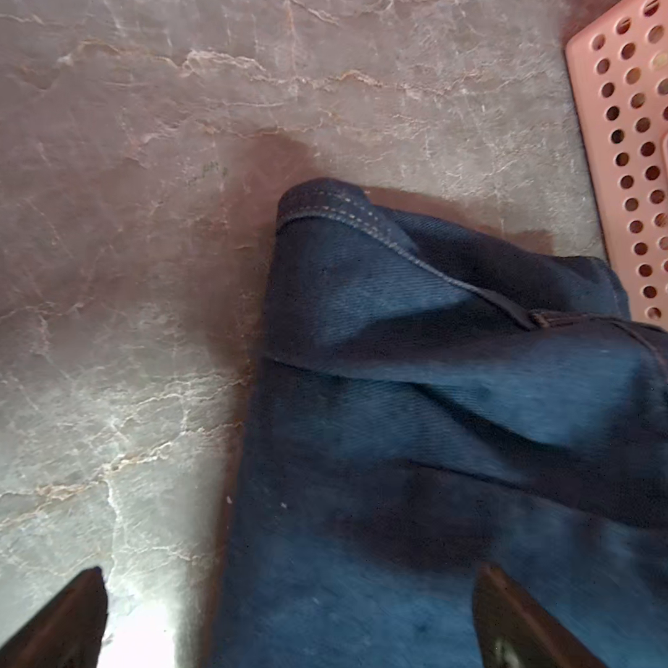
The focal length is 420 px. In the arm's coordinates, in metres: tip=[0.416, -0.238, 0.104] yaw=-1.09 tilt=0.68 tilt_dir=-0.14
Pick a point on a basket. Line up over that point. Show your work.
Basket: at (649, 71)
Spot straight below the gripper: (191, 494)
Error right in the picture ≈ 0.270 m
Error up in the picture ≈ 0.227 m
Picture right, in the arm's axes = (cos(yaw), sin(yaw)) = (cos(-1.09), sin(-1.09)) = (0.462, -0.887)
Picture up, in the arm's axes = (-sin(yaw), cos(yaw)) = (0.887, 0.462)
Move = error right * picture right + error up * picture up = 0.270 * (0.462, -0.887) + 0.227 * (0.887, 0.462) = (0.326, -0.135) m
Target = tip + move = (0.416, -0.238) + (0.326, -0.135) = (0.742, -0.373) m
Distance to move = sqrt(0.326^2 + (-0.135)^2) = 0.353 m
Lined up before moving (within 0.02 m)? 0.353 >= 0.02, so no
